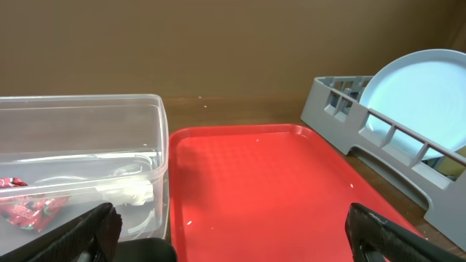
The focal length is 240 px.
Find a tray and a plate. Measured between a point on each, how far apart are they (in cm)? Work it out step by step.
Tray: at (263, 190), depth ≈ 35.1 cm
Plate: at (421, 94), depth ≈ 40.2 cm
Offset in the image plane ≈ 31.8 cm
Depth offset = 40.2 - 35.1 = 5.1 cm
Total distance = sqrt(offset in the image plane^2 + depth offset^2) = sqrt(31.8^2 + 5.1^2) = 32.2 cm
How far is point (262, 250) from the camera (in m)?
0.269
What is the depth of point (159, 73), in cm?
56.6
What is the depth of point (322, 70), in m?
0.718
